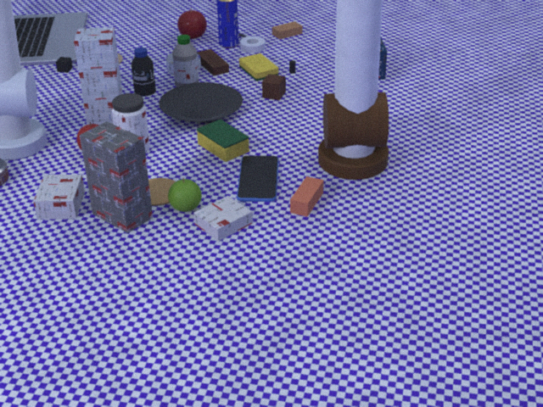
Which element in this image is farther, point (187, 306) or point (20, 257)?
point (20, 257)

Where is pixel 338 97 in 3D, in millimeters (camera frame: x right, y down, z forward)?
(131, -205, 1622)

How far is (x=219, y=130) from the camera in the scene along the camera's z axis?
5.793 feet

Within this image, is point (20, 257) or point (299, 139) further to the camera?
point (299, 139)

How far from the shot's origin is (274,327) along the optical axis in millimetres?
1323

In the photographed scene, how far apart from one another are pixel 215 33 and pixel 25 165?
2.499 feet

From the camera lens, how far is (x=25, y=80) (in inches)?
66.44

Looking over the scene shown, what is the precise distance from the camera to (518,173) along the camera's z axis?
1.683 m

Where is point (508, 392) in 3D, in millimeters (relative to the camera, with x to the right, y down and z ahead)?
(342, 272, 1205)

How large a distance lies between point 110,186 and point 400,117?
71.2 centimetres

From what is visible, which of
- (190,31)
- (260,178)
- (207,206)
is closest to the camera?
(207,206)

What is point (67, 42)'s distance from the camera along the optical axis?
2215mm

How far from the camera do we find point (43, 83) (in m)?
2.045

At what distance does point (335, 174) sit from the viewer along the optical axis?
167.3cm

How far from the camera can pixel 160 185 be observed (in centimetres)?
165.8

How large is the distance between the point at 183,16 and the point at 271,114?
0.486 metres

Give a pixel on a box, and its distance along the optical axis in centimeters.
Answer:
(59, 197), 155.9 centimeters

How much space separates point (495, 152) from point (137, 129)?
0.746m
